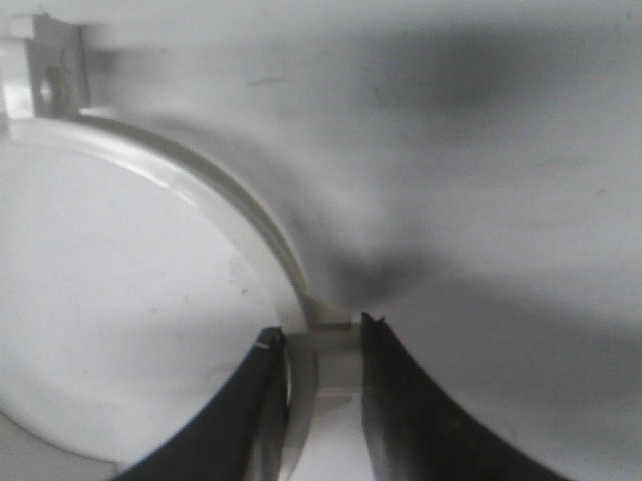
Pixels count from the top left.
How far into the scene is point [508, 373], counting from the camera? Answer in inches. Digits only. 6
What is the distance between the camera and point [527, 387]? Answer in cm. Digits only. 15
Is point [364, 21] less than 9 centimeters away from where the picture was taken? No
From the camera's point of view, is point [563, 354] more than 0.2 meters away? No
